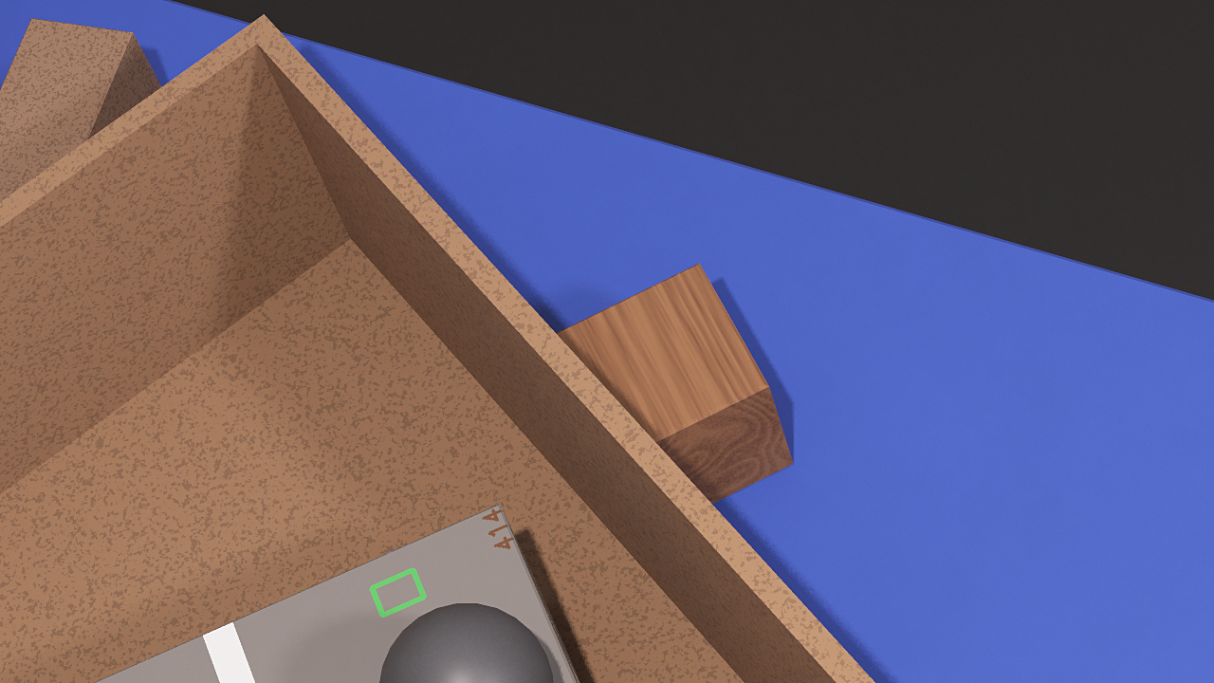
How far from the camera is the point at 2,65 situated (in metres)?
1.300

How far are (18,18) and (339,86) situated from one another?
0.132m

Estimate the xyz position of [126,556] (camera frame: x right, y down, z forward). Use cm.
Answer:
(-15.9, 7.1, 118.0)

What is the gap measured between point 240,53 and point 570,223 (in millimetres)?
145

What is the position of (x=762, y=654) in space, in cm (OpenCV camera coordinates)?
(4.6, 9.2, 105.1)

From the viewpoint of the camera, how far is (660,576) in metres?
1.120

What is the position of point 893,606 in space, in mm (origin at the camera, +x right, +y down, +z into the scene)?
(90, 83, 1119)

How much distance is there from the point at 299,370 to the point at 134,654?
0.113m

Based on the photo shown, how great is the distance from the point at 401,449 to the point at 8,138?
6.58 inches

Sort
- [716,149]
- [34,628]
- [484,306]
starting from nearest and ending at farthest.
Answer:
[484,306] → [34,628] → [716,149]

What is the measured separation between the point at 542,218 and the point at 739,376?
0.136 meters

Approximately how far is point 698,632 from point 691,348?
9.0 centimetres

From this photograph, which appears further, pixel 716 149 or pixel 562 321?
pixel 716 149

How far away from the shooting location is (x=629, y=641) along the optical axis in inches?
44.40

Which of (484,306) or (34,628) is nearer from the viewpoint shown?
(484,306)

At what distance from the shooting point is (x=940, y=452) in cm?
114.4

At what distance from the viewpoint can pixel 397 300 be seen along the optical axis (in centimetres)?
121.1

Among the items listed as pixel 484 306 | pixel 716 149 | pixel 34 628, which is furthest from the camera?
pixel 716 149

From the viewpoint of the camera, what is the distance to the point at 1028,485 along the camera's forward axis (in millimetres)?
1132

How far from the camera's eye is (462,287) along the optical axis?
1.091m

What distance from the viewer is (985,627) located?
111.0 centimetres

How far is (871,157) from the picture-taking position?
198.9 cm
